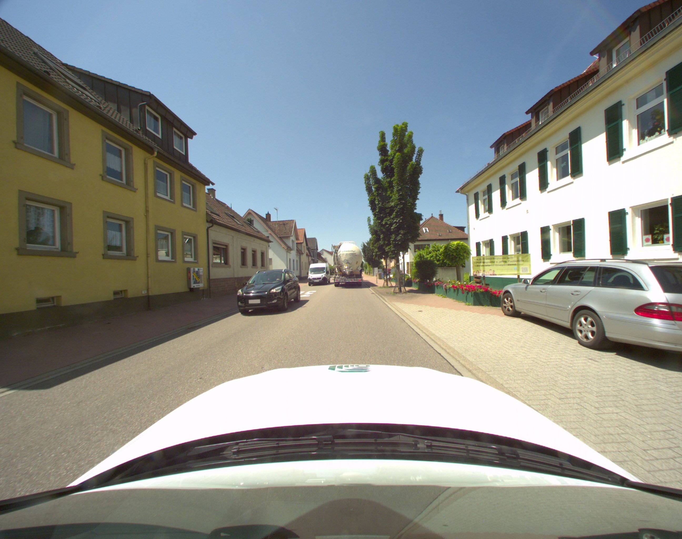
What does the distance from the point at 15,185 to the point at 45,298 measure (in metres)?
3.01

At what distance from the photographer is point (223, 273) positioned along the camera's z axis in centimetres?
1688

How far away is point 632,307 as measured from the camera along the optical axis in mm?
3561

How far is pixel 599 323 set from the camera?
4036 millimetres

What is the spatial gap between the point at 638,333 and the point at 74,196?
13293 millimetres

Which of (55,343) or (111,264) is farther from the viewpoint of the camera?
(111,264)

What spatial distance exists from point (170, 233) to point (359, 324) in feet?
34.9

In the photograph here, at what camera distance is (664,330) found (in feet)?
10.8

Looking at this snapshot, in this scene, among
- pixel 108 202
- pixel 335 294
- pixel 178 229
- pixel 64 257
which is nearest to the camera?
pixel 64 257

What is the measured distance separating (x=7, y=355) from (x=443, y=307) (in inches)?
431

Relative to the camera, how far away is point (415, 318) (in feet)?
24.6

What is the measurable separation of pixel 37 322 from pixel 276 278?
788 centimetres

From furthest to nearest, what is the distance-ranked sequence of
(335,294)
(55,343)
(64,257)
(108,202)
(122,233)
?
(335,294) > (122,233) > (108,202) > (64,257) > (55,343)

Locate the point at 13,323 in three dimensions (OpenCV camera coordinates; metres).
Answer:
(-8.14, 1.33, 6.25)

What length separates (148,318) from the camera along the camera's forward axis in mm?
8815

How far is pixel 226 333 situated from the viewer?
6.68 metres

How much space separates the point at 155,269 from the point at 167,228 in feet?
6.52

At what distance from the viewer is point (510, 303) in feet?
23.0

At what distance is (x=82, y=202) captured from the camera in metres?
7.97

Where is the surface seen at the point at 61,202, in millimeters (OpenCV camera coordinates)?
(-8256, -1877, 7410)

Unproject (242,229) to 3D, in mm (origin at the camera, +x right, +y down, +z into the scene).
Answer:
(-7935, -2917, 19545)

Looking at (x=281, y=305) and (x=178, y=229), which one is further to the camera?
(x=178, y=229)

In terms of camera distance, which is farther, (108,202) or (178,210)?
(178,210)
